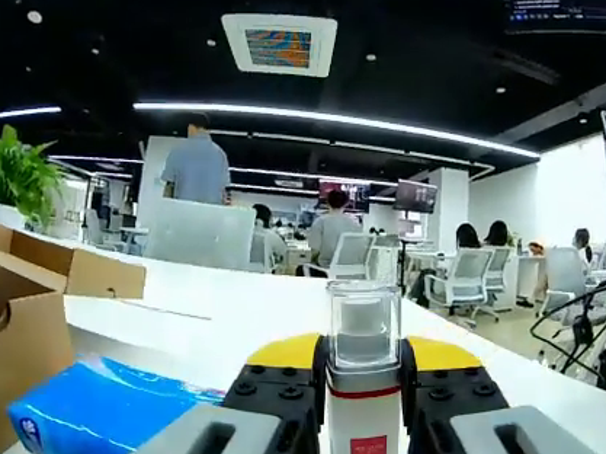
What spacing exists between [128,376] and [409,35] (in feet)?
9.52

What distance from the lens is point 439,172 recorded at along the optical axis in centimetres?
499.0

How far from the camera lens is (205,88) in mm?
3425

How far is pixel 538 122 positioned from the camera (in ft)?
10.30

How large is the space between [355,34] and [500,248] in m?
2.61

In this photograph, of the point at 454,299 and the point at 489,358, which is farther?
the point at 454,299

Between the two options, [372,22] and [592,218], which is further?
[592,218]

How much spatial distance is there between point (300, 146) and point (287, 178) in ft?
1.92

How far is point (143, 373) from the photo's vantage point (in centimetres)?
15.2

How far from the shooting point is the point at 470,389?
0.07 meters

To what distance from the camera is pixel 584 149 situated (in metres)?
3.02

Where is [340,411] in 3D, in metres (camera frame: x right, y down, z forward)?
(0.011, 0.069, 0.099)

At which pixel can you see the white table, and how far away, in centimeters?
(227,303), 61.2 centimeters

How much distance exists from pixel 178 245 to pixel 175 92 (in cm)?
322.0

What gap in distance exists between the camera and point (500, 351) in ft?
1.13

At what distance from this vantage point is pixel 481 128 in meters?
3.83

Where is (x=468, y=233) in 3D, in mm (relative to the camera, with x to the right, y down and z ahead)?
(1605, 88, 2682)

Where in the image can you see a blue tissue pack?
(103, 415)

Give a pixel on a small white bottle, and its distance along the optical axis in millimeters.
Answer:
[364,427], 99 millimeters

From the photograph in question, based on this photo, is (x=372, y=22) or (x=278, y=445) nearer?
(x=278, y=445)
